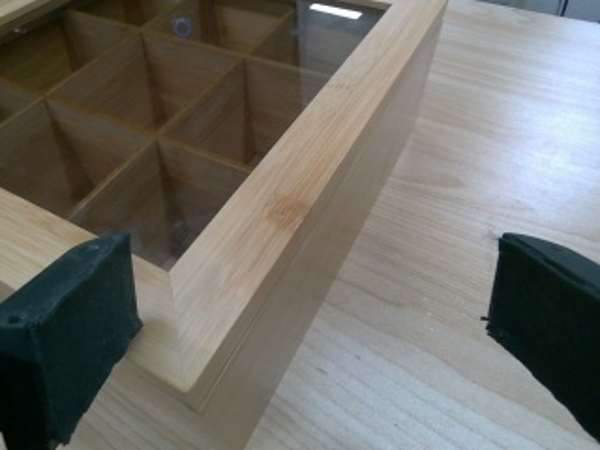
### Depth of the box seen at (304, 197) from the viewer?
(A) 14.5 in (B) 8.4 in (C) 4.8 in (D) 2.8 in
(C) 4.8 in

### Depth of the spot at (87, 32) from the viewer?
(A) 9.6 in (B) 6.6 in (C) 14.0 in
(A) 9.6 in

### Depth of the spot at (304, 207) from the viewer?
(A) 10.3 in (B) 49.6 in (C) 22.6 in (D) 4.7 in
(D) 4.7 in

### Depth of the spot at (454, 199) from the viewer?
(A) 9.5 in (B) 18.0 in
(A) 9.5 in

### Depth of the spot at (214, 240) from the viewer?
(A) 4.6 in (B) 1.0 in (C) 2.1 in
(A) 4.6 in

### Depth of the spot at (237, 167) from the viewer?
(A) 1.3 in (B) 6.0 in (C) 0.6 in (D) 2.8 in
(B) 6.0 in

